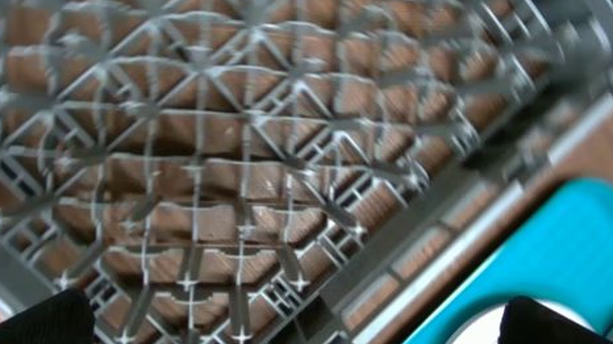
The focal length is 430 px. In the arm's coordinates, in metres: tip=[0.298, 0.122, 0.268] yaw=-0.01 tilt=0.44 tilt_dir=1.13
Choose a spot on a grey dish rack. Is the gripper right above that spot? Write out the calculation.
Grey dish rack: at (201, 84)
Where the gripper would land: (235, 183)
Gap right in the image: about -0.027 m
Gap up in the image: about 0.080 m
Image right, in the arm's axes = (cos(yaw), sin(yaw)) = (cos(-0.01), sin(-0.01)) = (1.000, -0.010)
Image up, in the arm's axes = (-sin(yaw), cos(yaw)) = (0.010, 1.000)
Move = gap right * image right + gap up * image up = -0.027 * (1.000, -0.010) + 0.080 * (0.010, 1.000) = (-0.026, 0.080) m
New position = tip + move = (0.298, 0.122) + (-0.026, 0.080) = (0.272, 0.202) m
Distance to move = sqrt((-0.026)^2 + 0.080^2) = 0.084 m
Lined up (within 0.02 m)? 0.084 >= 0.02, so no
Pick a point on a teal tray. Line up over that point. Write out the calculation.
Teal tray: at (582, 259)
Where the gripper would land: (235, 183)
Gap right in the image: about 0.344 m
Gap up in the image: about -0.080 m
Image right, in the arm's axes = (cos(yaw), sin(yaw)) = (cos(-0.01), sin(-0.01)) = (1.000, -0.010)
Image up, in the arm's axes = (-sin(yaw), cos(yaw)) = (0.010, 1.000)
Move = gap right * image right + gap up * image up = 0.344 * (1.000, -0.010) + (-0.080) * (0.010, 1.000) = (0.343, -0.083) m
New position = tip + move = (0.298, 0.122) + (0.343, -0.083) = (0.641, 0.039) m
Distance to move = sqrt(0.343^2 + (-0.083)^2) = 0.353 m
Lined up to begin with (within 0.02 m)? 0.353 >= 0.02, so no
